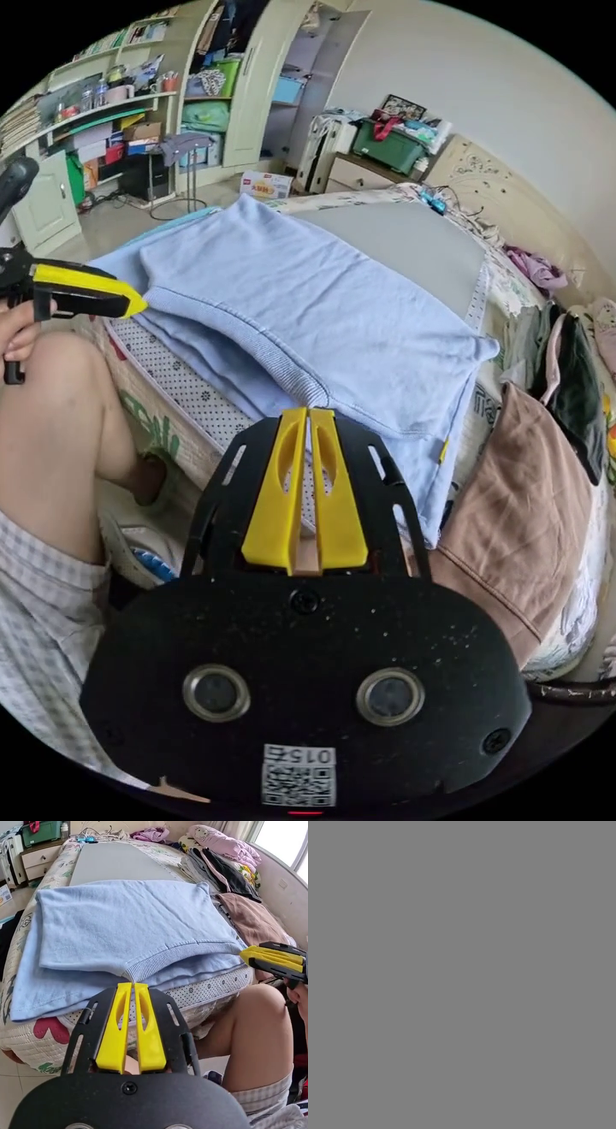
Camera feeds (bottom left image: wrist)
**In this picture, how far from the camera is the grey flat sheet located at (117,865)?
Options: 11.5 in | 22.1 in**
22.1 in

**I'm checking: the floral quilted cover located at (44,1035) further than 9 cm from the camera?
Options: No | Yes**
Yes

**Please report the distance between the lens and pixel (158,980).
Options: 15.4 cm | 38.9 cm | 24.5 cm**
24.5 cm

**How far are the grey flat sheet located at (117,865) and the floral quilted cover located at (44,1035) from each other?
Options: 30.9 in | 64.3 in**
30.9 in

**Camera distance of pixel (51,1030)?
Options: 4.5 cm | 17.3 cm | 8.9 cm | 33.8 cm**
17.3 cm

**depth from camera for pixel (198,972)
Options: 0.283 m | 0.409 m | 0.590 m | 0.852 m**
0.283 m

